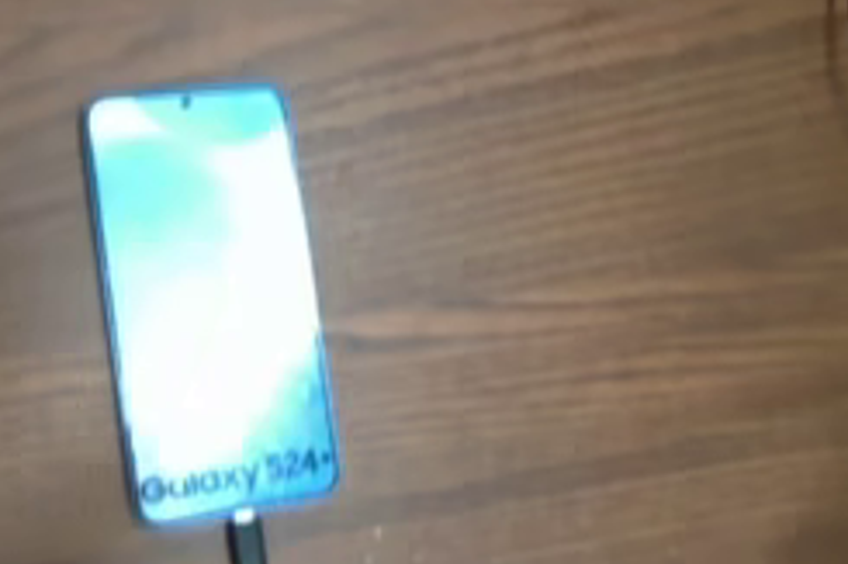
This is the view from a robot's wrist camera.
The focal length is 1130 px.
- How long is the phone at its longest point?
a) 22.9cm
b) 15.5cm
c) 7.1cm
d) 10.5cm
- b) 15.5cm
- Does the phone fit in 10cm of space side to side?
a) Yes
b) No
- a) Yes
